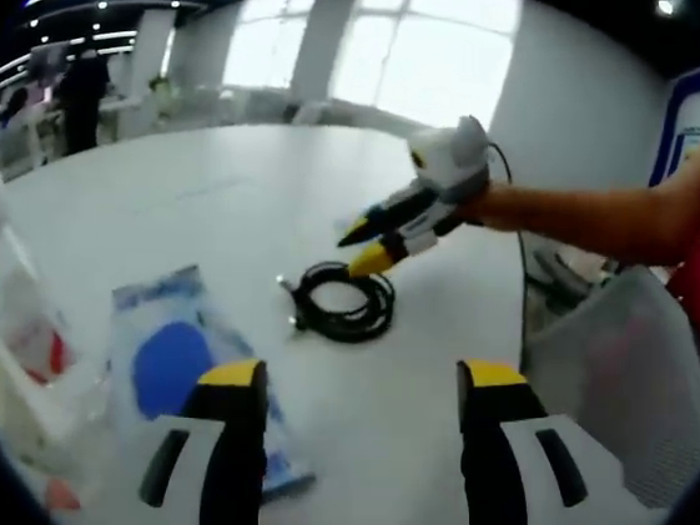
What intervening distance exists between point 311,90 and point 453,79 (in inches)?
64.87

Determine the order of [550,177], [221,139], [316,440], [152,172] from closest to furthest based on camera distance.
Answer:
[316,440], [152,172], [221,139], [550,177]

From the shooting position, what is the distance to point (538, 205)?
224 millimetres

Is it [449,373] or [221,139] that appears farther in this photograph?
[221,139]

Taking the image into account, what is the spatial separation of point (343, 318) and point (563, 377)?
0.270 m

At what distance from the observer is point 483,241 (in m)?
0.543

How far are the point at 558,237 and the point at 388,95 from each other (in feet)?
8.480

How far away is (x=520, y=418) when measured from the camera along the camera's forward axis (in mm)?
61

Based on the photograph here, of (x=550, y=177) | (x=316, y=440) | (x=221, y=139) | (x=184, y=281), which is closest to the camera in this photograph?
(x=316, y=440)

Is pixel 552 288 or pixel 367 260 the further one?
pixel 552 288

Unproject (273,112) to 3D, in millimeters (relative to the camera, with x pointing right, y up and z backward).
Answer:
(-789, 1507, -2304)

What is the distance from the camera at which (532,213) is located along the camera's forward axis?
0.756ft

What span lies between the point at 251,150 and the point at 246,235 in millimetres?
484

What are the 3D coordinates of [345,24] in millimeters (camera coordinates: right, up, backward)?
(-89, 2632, -2049)

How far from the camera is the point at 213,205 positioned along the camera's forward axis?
0.394 m

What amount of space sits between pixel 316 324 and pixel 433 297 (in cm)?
16.8

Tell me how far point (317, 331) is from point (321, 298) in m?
0.048

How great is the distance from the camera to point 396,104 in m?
2.231

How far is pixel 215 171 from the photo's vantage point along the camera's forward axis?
51.5cm

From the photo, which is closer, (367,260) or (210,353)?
(210,353)

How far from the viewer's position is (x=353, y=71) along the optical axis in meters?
2.308

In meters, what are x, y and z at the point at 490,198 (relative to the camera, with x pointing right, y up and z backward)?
(0.148, 0.066, -0.244)

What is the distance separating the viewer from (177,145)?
2.091ft
